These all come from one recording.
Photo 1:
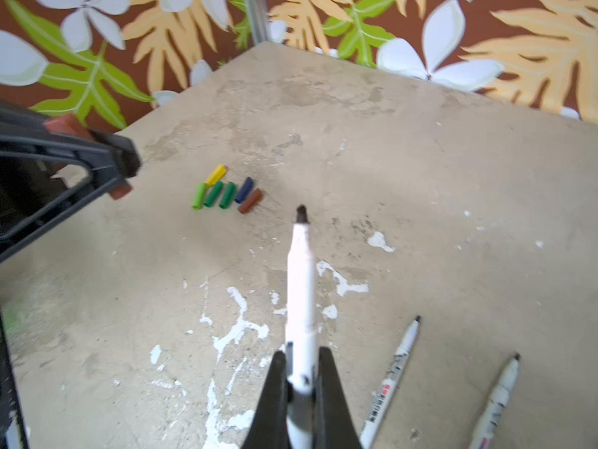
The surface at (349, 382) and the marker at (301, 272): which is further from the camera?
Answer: The surface at (349, 382)
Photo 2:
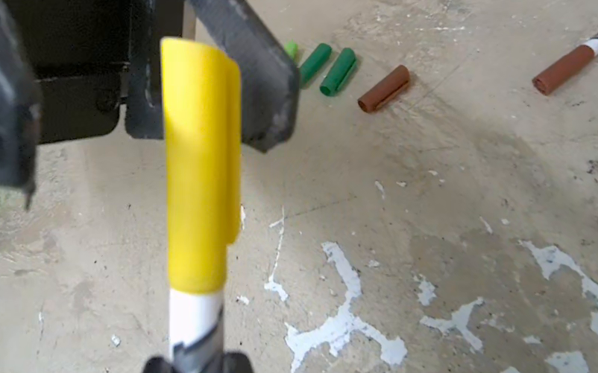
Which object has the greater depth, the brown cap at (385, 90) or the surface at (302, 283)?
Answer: The brown cap at (385, 90)
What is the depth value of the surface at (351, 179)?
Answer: Around 0.347m
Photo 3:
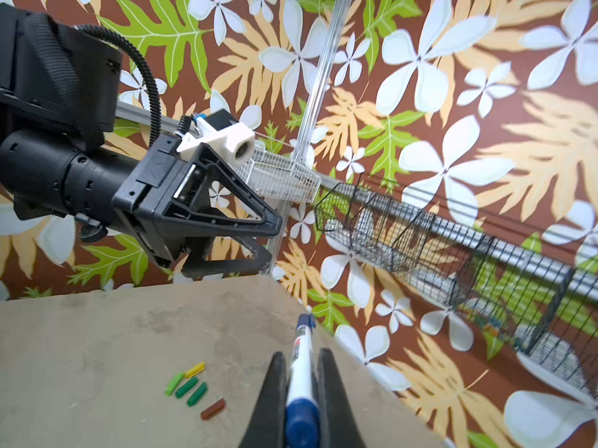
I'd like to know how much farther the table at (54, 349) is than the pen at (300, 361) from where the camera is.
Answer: Around 0.354m
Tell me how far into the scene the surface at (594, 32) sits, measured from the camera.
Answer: Around 0.413m
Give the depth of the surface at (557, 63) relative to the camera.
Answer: Around 0.443m
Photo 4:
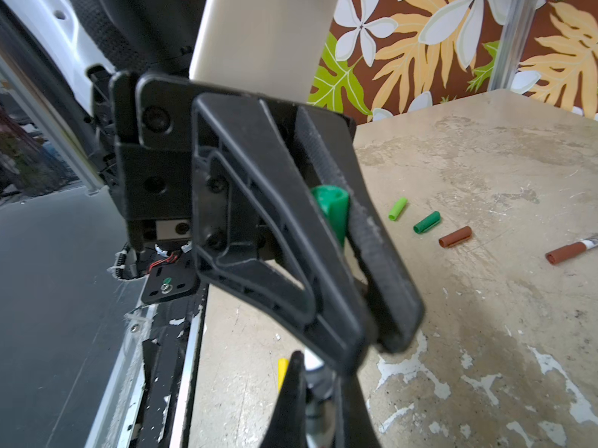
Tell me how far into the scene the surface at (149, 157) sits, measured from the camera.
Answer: Around 0.092m
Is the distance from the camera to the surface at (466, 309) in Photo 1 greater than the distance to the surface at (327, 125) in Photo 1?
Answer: No
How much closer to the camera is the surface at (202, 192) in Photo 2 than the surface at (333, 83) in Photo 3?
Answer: 0.725m
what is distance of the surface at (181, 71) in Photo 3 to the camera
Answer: Around 0.589m
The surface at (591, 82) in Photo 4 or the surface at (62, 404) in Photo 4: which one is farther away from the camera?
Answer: The surface at (591, 82) in Photo 4
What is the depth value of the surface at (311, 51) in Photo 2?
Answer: Around 0.426m
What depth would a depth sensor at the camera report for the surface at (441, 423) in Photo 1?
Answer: Around 0.206m
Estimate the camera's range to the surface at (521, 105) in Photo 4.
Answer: Around 0.523m
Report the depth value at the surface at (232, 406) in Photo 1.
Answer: Around 0.232m
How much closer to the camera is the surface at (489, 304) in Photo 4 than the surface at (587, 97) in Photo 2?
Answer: 0.106m
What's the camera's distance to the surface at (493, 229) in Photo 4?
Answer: Around 0.311m
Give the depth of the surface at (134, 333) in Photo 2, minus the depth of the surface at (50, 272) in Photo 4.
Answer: -0.116m
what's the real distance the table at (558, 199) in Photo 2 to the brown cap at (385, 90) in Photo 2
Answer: Around 0.119m
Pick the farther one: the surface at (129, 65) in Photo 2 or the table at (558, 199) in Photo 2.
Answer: The table at (558, 199) in Photo 2
